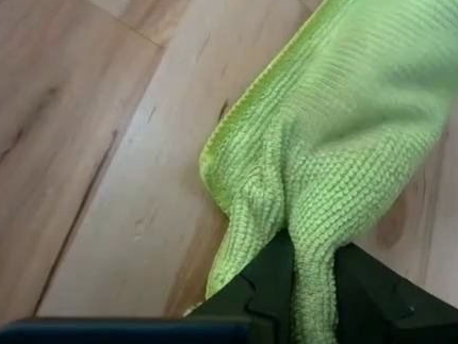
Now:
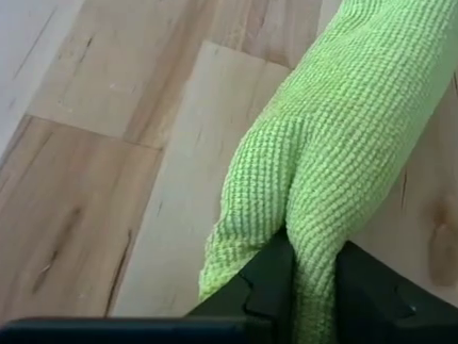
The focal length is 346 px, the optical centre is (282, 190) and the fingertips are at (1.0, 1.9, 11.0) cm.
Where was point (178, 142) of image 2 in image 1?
[181, 44]
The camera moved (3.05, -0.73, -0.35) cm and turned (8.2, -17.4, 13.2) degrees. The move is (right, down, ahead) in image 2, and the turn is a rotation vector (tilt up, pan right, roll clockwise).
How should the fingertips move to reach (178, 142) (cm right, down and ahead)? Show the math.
In image 1: (181, 44)
Lens distortion: small
Corrected for the turn = (181, 44) rotated by (-8.2, 17.4, -13.2) degrees = (268, 118)
Shift in x = 268 - 178 = 90 px
Pixels from centre = 268 - 282 = -14 px
Depth = (focal length * move right - pixels from centre * move ahead) / shift = (346 * 3.05 - (-14) * (-0.35)) / 90 = (1055.3 - 4.9) / 90 = 1050.4 / 90 = 11.7 cm
Right of the camera = (x - centre x) * depth / focal length = (178 - 282) * 11.7 / 346 = -3.5 cm
Down from the camera = (y - centre y) * depth / focal length = (142 - 190) * 11.7 / 346 = -1.6 cm
Offset = (right, down, depth) - fingertips = (-3.5, -1.6, 11.7) - (1.0, 1.9, 11.0) = (-4.5, -3.5, 0.7) cm
Between the fingers? no
